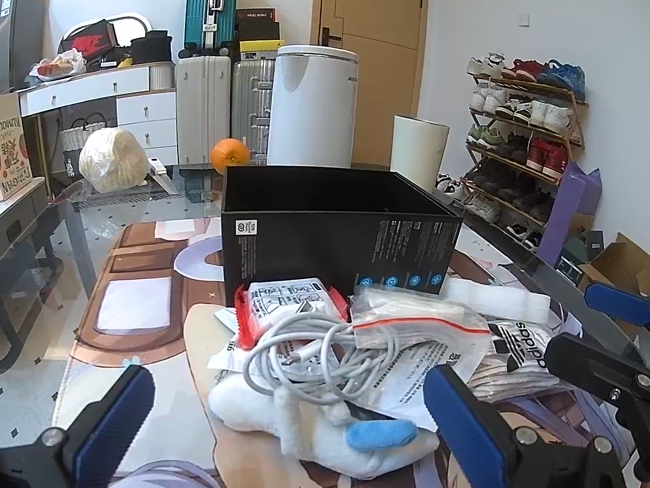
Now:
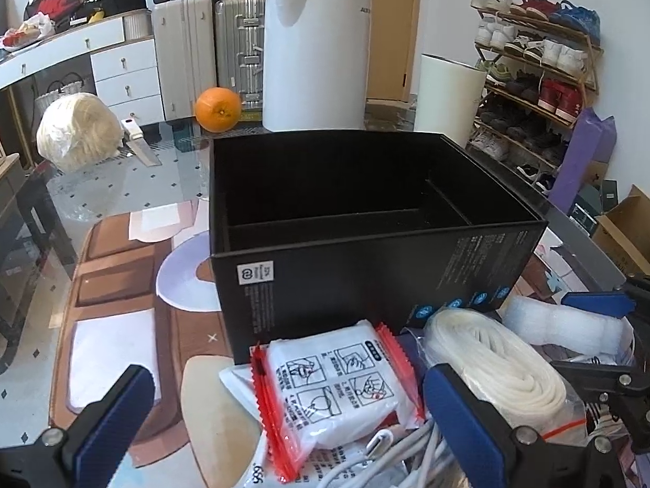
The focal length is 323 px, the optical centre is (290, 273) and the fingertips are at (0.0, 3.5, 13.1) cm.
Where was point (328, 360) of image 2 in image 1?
[285, 288]
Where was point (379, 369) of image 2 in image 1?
[318, 293]
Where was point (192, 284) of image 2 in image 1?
[201, 265]
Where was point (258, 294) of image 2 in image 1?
[246, 244]
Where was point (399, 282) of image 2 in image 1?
[342, 251]
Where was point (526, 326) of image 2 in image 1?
[451, 296]
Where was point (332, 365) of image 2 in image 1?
[287, 290]
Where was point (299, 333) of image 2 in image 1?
[270, 279]
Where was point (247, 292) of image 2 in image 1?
[239, 241]
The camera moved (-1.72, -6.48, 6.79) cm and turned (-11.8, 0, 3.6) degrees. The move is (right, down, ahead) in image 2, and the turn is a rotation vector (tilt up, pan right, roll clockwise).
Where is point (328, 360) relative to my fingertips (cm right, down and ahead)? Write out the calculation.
Same point in image 1: (285, 288)
Lens distortion: small
With the camera's turn undone = (285, 288) rotated by (11.8, 0, -3.6) degrees = (284, 221)
Shift in y = 221 - 360 = -139 px
Pixels from centre = 221 - 273 = -52 px
Depth = (focal length * move down - pixels from centre * move ahead) / shift = (323 * (-6.48) - (-52) * 6.79) / (-139) = (-2093.04 - (-353.08)) / (-139) = -1739.96 / (-139) = 12.5 cm
Right of the camera = (x - centre x) * depth / focal length = (328 - 290) * 12.5 / 323 = 1.5 cm
Down from the camera = (y - centre y) * depth / focal length = (360 - 273) * 12.5 / 323 = 3.4 cm
Offset = (right, down, depth) - fingertips = (1.5, 3.4, 12.5) - (0.0, 3.5, 13.1) = (1.5, -0.1, -0.6) cm
Is that point where the fingertips would close? yes
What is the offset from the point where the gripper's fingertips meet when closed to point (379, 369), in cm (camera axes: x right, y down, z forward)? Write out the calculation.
Same point in image 1: (318, 293)
Lens distortion: small
With the camera's turn undone = (318, 293) rotated by (11.8, 0, -3.6) degrees = (317, 224)
Shift in y = 224 - 369 = -145 px
Pixels from centre = 224 - 273 = -49 px
Depth = (focal length * move down - pixels from centre * move ahead) / shift = (323 * (-6.48) - (-49) * 6.79) / (-145) = (-2093.04 - (-332.71)) / (-145) = -1760.33 / (-145) = 12.1 cm
Right of the camera: about 3.5 cm
Down from the camera: about 3.8 cm
Offset = (right, down, depth) - fingertips = (3.5, 3.8, 12.1) - (0.0, 3.5, 13.1) = (3.5, 0.3, -1.0) cm
Is that point where the fingertips would close? maybe
